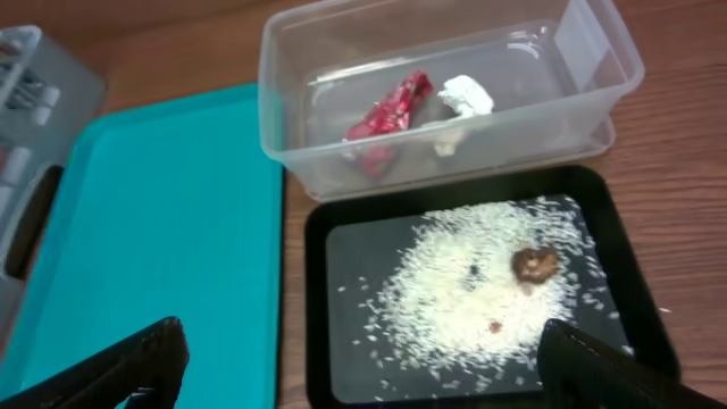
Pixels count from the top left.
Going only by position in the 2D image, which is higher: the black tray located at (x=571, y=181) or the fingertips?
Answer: the black tray located at (x=571, y=181)
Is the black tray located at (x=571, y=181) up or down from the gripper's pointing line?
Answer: down
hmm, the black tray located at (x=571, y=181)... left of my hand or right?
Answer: right
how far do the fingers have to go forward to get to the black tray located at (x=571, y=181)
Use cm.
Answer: 24.5 centimetres
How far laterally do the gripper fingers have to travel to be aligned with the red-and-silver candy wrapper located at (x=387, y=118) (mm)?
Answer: 28 millimetres right
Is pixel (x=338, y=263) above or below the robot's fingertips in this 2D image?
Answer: above
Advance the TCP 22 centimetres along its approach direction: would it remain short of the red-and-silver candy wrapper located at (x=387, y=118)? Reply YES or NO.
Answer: YES
